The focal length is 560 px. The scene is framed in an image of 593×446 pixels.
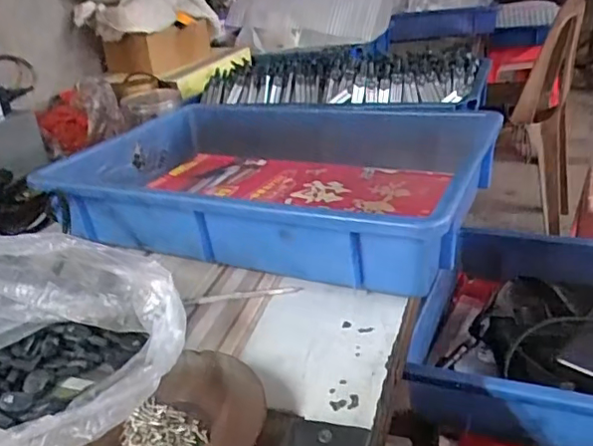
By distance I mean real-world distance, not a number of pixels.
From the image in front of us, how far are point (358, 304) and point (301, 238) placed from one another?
70 millimetres

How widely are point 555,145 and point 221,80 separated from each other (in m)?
1.25

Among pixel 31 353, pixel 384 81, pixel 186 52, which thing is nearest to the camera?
pixel 31 353

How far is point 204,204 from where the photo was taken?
47.4cm

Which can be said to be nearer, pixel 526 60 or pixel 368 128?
pixel 368 128

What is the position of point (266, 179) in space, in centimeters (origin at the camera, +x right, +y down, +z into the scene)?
(-3.8, -5.5, 70.7)

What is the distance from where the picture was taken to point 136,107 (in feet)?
2.58

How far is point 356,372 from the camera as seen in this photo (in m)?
0.38

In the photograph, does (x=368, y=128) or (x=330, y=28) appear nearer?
(x=368, y=128)

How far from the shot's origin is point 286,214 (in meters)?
0.44

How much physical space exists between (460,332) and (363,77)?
36.9 cm

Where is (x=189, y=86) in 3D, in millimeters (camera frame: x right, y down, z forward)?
(-178, -228, 929)

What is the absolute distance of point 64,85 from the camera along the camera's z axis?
0.92 meters

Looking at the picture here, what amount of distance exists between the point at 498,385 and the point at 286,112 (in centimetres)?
41.7

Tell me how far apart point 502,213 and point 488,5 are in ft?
2.44

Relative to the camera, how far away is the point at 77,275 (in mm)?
405

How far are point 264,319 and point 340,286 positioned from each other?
7.3 centimetres

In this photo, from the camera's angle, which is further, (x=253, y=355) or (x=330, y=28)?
(x=330, y=28)

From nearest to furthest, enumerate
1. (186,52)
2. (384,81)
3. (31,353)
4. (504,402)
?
1. (31,353)
2. (504,402)
3. (384,81)
4. (186,52)

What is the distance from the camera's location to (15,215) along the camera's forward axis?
2.171 feet

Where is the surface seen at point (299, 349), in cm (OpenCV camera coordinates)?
(0.3, 9.3, 40.9)

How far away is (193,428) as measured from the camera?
0.33 metres

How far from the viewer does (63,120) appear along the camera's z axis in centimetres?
85.5
